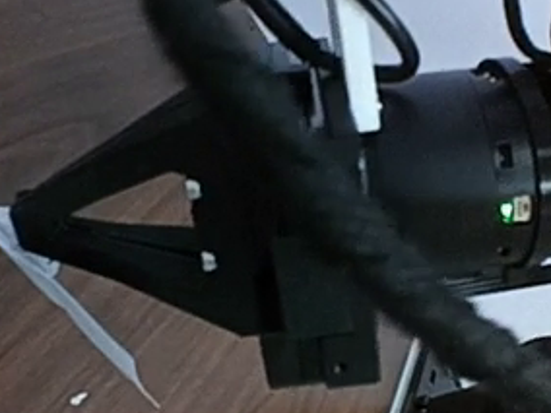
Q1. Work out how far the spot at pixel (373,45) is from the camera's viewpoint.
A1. Approximately 15.5 centimetres.

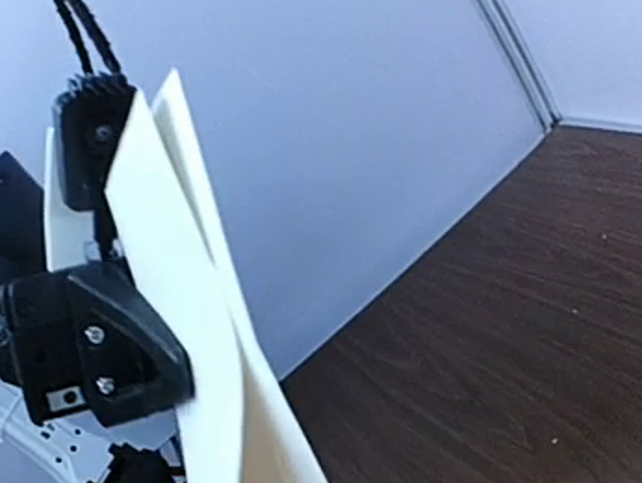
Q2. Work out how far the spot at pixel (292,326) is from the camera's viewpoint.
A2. Approximately 84.1 centimetres.

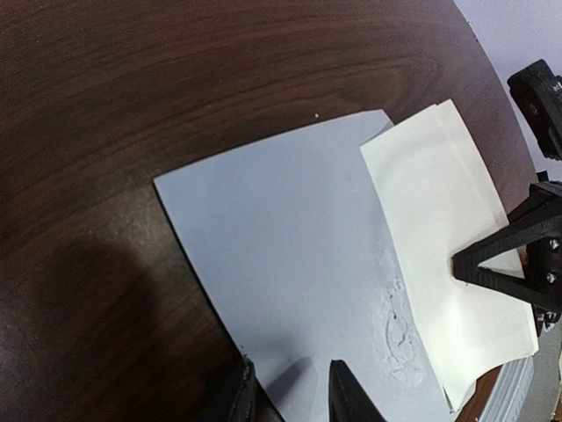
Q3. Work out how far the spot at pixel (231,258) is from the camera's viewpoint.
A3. Approximately 9.8 centimetres.

